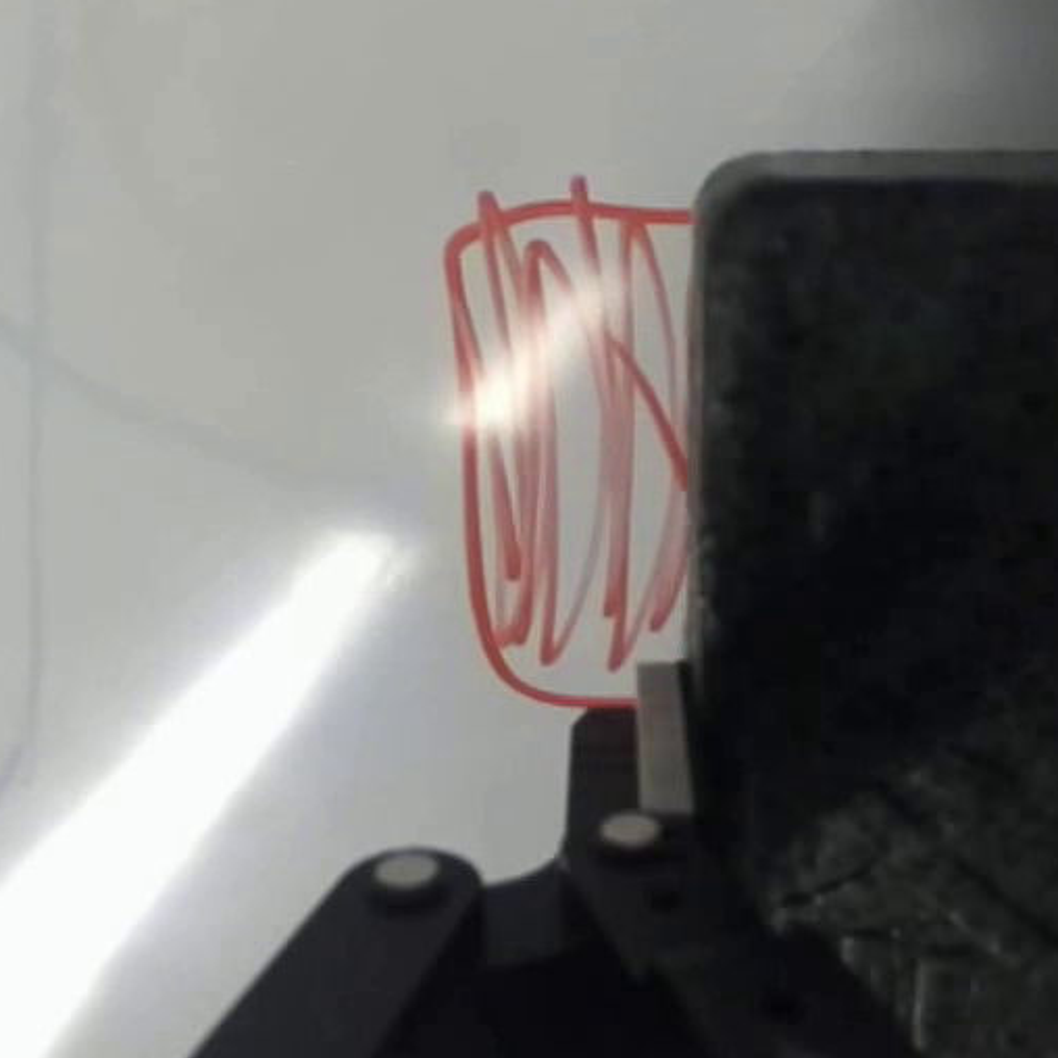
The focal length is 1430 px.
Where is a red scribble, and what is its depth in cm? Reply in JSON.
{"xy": [571, 448], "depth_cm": 20.5}
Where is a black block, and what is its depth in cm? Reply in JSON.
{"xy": [977, 409], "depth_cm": 13.5}
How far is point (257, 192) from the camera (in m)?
0.196
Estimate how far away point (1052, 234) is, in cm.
13.0
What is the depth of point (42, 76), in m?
0.193
